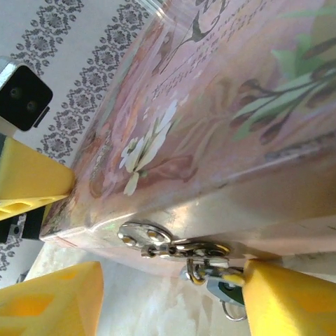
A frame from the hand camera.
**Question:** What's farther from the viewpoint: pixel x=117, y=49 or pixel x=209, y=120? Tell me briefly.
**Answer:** When pixel x=117, y=49 and pixel x=209, y=120 are compared by camera distance, the farther is pixel x=117, y=49.

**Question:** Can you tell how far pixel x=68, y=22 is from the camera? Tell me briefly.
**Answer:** Pixel x=68, y=22 lies at roughly 61.7 centimeters from the camera.

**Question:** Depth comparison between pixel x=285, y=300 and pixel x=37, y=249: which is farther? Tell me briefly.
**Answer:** In this photo, of pixel x=285, y=300 and pixel x=37, y=249, the more distant one is pixel x=37, y=249.

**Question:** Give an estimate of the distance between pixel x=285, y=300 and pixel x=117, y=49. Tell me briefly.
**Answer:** The distance from pixel x=285, y=300 to pixel x=117, y=49 is 69.8 centimeters.

